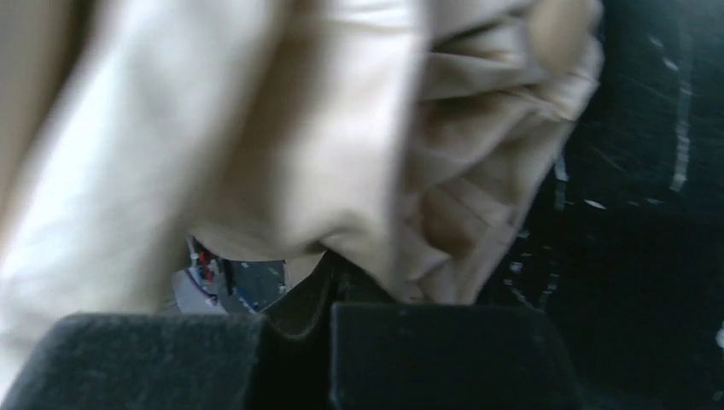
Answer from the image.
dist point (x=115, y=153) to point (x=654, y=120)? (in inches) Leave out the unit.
5.0
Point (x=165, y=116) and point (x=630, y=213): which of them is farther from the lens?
point (x=630, y=213)
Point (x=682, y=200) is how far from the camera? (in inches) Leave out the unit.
3.6
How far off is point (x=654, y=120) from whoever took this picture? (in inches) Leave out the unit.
3.7
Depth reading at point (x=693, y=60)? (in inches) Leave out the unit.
3.3
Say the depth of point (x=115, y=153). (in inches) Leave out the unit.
2.9
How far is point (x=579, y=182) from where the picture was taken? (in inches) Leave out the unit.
4.3
